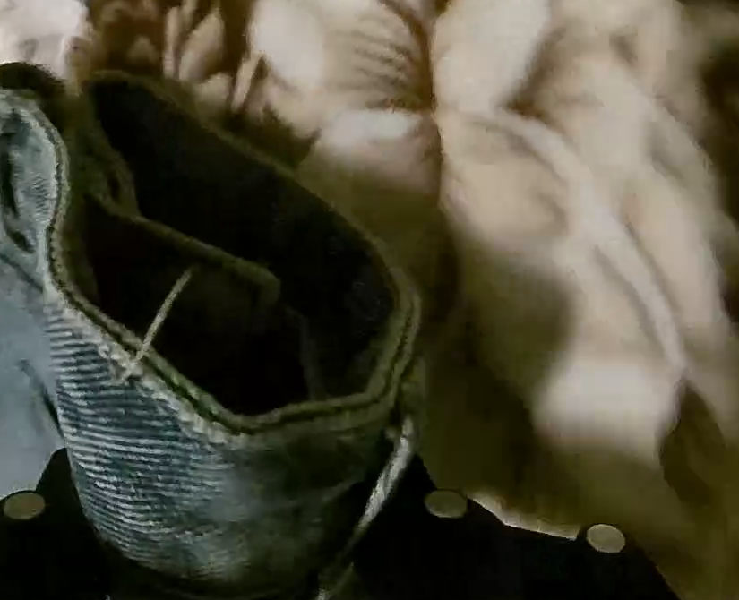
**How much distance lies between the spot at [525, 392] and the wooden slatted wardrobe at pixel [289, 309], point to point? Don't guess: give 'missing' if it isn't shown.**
missing

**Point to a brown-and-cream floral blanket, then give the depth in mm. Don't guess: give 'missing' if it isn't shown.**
[640, 142], 96 millimeters

